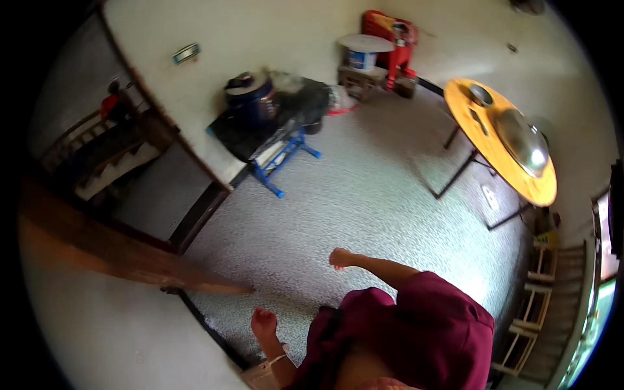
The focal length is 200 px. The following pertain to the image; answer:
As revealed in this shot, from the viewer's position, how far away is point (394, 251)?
1375mm

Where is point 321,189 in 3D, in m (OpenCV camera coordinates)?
(-0.002, -0.151, 1.622)

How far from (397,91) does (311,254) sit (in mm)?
1966

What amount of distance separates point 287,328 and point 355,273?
0.629 metres

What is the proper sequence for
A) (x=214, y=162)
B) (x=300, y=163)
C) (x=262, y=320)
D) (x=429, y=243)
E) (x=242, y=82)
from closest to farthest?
(x=262, y=320) < (x=242, y=82) < (x=214, y=162) < (x=429, y=243) < (x=300, y=163)

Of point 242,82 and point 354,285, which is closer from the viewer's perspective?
point 242,82

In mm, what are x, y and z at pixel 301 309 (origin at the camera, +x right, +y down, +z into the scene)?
(-139, 704, 1252)

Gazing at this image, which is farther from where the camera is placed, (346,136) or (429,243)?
(346,136)

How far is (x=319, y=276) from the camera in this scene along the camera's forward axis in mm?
1346

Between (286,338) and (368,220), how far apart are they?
3.491 feet

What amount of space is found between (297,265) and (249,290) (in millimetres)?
418

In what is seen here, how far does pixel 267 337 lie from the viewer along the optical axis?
0.455 metres

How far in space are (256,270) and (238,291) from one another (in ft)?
0.765

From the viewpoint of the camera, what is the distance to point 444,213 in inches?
57.46

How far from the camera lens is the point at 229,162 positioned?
1385 millimetres

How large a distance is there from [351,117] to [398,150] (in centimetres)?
58.5

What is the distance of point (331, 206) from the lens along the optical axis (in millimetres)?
1564

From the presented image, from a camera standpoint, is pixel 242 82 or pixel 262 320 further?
pixel 242 82

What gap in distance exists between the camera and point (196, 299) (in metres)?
1.281

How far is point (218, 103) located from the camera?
35.96 inches

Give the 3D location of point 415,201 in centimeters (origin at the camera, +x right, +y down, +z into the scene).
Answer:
(76.8, -5.5, 150.6)

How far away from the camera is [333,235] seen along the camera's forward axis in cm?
145.5

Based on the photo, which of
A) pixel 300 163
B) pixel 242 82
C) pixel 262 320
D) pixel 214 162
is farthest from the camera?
pixel 300 163
